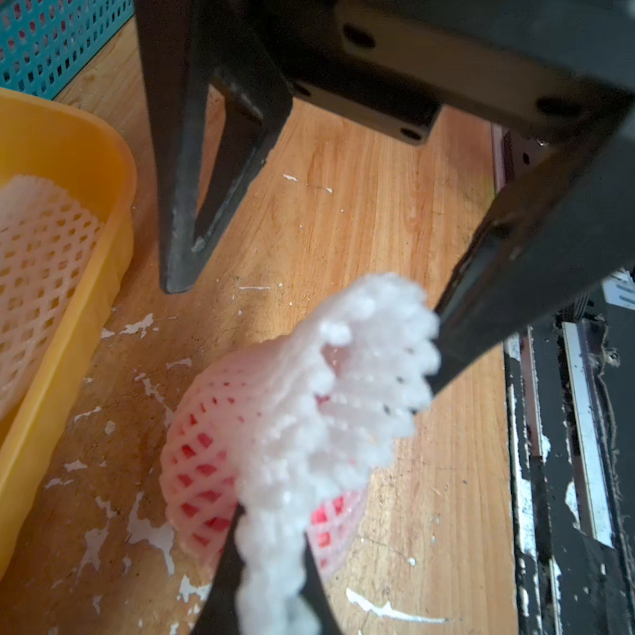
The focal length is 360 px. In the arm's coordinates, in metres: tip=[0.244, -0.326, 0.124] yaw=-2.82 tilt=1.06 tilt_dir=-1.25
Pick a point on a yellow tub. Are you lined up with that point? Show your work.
Yellow tub: pixel (108, 154)
Where the gripper would land if lowered straight down: (269, 535)
Error right in the image ≈ -0.092 m
Error up in the image ≈ 0.170 m
Image right, in the arm's axes = (cos(yaw), sin(yaw)) = (cos(-2.82), sin(-2.82)) = (-0.949, -0.316)
Image up, in the arm's axes = (-sin(yaw), cos(yaw)) = (0.316, -0.949)
Move = error right × image right + error up × image up = -0.092 × (-0.949, -0.316) + 0.170 × (0.316, -0.949) = (0.141, -0.132) m
Target = tip + move = (0.244, -0.326) + (0.141, -0.132) = (0.385, -0.458) m
Distance to move = √(0.141² + (-0.132)²) = 0.193 m
Lined up (within 0.02 m)? 0.193 ≥ 0.02, so no
